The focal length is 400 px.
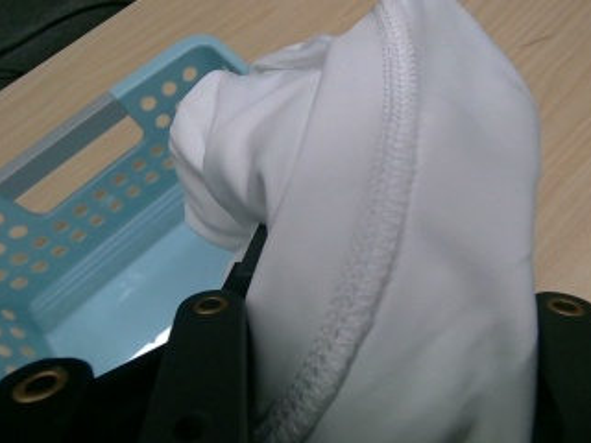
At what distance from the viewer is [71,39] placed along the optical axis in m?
1.420

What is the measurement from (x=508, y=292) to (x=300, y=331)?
38 millimetres

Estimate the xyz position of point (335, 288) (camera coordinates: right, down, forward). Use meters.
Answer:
(0.007, 0.011, 0.068)

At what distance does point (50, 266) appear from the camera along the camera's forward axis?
0.277 metres

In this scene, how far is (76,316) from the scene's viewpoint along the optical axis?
0.277 metres

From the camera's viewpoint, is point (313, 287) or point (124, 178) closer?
point (313, 287)

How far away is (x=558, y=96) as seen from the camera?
0.887ft

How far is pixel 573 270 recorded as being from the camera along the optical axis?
8.84 inches

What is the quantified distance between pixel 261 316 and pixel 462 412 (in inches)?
1.53

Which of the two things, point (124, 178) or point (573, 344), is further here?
point (124, 178)

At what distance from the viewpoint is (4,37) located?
1.483 metres

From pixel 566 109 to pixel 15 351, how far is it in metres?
0.385

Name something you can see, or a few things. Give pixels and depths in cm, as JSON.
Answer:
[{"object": "stitched hem", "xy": [373, 231], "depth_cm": 6.7}]

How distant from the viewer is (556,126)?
10.32 inches

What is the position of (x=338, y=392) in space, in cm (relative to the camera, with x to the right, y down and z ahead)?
(0.7, 2.8, 6.5)

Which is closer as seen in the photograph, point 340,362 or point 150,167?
point 340,362

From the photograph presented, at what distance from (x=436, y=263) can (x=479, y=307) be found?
1.1cm

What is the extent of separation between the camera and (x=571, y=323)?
0.218ft
